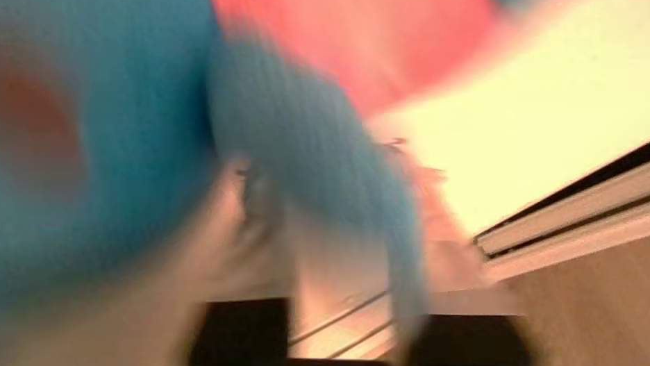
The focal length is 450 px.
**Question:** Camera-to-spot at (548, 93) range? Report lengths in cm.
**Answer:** Somewhere near 28.8 centimeters.

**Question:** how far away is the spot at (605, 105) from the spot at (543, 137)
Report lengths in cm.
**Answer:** I'd say 6.2 centimeters.

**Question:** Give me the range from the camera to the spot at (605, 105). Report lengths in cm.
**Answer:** Roughly 30.0 centimeters.

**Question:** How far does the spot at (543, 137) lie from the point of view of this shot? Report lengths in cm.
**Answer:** The spot at (543, 137) sits about 27.5 centimeters away.

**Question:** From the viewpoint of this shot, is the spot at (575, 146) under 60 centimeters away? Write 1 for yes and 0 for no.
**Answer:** 1

